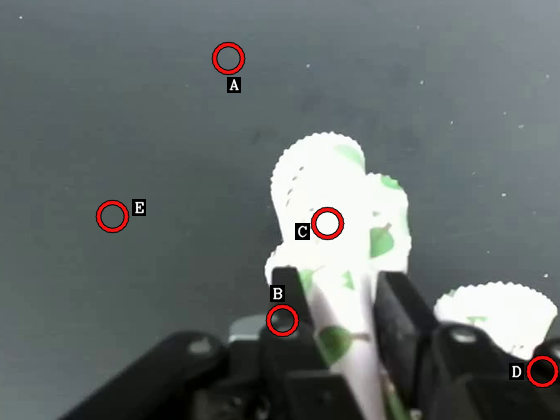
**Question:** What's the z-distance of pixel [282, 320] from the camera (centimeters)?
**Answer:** 13.1 cm.

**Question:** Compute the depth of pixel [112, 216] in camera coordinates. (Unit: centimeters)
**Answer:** 40.3 cm.

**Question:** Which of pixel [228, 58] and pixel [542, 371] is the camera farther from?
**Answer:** Pixel [228, 58].

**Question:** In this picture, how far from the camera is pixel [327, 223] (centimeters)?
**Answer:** 18.6 cm.

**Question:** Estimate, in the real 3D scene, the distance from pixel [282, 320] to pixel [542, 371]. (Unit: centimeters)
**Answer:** 5.2 cm.

